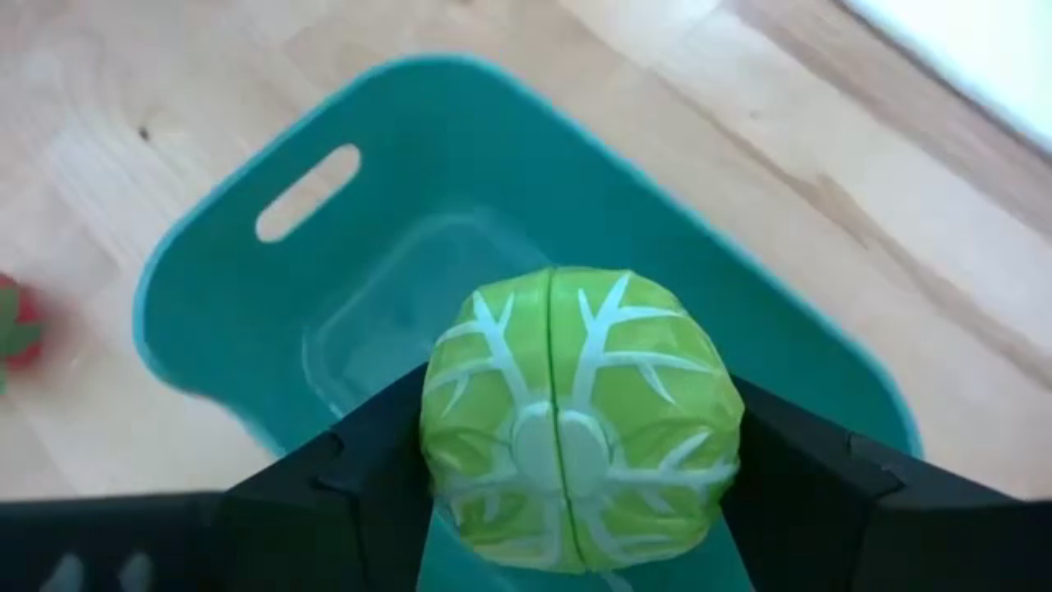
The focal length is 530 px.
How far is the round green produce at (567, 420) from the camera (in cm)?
8.0
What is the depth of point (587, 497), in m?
0.075
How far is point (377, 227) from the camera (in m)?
0.172
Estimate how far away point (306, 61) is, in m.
0.206
